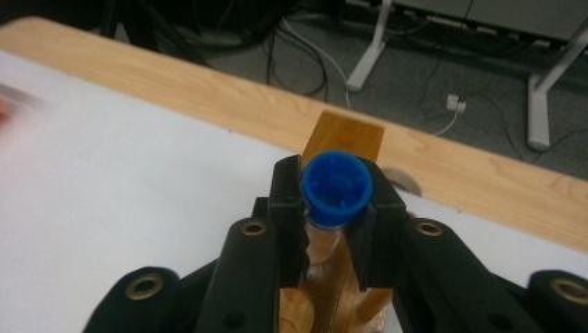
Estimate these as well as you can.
the depth move for the wooden rack at (x=346, y=139) to reach the blue cap at (x=337, y=186), relative to the camera, is closer
the wooden rack at (x=346, y=139) is the destination; in depth from the camera, the test tube goes farther
The vertical direction in the picture that takes the test tube to the wooden rack at (x=346, y=139) is up.
For the test tube versus the blue cap at (x=337, y=186) in the camera frame, the vertical direction is down.
